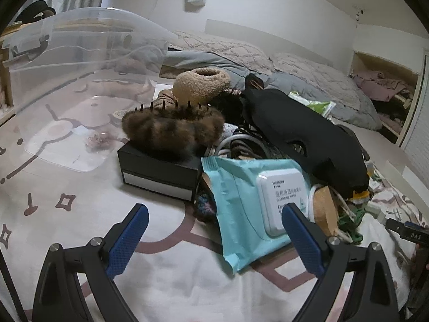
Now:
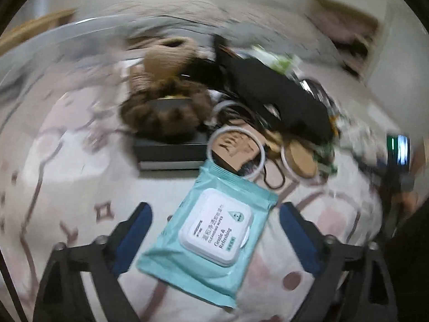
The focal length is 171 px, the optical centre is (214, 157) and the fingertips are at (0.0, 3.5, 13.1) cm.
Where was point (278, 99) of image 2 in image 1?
[305, 135]
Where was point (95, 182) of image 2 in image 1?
[77, 176]
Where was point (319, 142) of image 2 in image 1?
[349, 194]
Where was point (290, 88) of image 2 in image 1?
[323, 125]
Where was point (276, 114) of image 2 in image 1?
[300, 151]
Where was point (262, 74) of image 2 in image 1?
[290, 108]
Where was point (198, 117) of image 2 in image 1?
[195, 136]
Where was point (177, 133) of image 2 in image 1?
[168, 150]
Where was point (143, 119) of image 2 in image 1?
[138, 126]
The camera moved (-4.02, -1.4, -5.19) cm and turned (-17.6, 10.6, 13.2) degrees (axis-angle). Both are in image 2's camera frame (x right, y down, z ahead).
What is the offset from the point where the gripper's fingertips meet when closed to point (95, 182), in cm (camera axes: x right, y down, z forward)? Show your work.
Match in image 1: (77, 176)
Lens distortion: too large to triangulate
Estimated depth ≈ 19.4 cm
Right of the camera ≈ -16.5 cm
Down from the camera ≈ 3.6 cm
Offset = (right, down, depth) − fingertips = (-16.5, 3.6, 19.4) − (0.0, 3.5, 13.1) = (-16.5, 0.1, 6.3) cm
Would closing now pinch that exact spot? no
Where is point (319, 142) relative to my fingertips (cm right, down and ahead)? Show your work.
Match in image 1: (349, 194)
Lens distortion: too large to triangulate
Estimated depth ≈ 25.6 cm
Right of the camera ≈ 18.2 cm
Down from the camera ≈ -2.6 cm
Offset = (right, down, depth) − fingertips = (18.2, -2.6, 25.6) − (0.0, 3.5, 13.1) = (18.2, -6.1, 12.5) cm
Would closing now pinch that exact spot? no
